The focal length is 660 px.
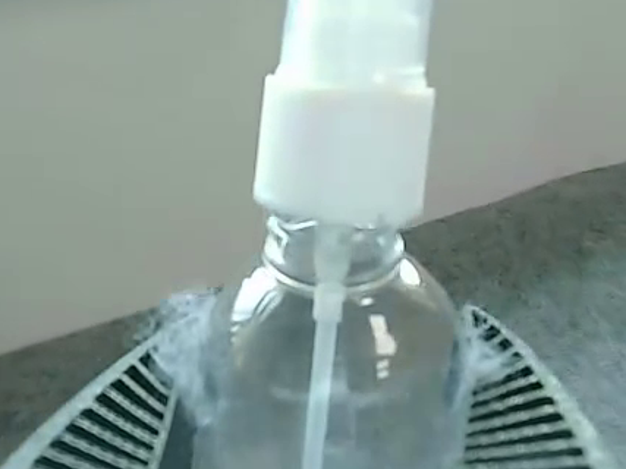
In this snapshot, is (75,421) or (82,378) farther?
(82,378)

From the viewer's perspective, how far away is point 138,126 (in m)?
0.380

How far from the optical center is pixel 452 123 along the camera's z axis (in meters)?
0.477

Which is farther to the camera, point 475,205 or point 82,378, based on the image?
point 475,205

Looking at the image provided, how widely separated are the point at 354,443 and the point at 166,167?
0.312m

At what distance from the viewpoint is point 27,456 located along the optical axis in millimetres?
90

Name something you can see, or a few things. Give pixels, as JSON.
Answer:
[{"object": "clear bottle", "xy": [327, 362]}]

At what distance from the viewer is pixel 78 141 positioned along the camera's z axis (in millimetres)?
368

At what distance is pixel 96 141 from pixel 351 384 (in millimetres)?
305

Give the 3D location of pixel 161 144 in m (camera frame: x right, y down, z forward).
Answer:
(-0.091, -0.054, 0.391)

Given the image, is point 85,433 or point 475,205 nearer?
point 85,433

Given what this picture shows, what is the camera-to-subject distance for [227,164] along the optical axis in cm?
41.6

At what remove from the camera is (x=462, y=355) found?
0.363ft

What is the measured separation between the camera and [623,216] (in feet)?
1.671

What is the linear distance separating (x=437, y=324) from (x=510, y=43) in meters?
0.402

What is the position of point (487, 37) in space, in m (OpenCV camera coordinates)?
(0.116, -0.132, 0.456)

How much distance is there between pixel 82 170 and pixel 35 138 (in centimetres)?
3.2

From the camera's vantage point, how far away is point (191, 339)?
0.381ft
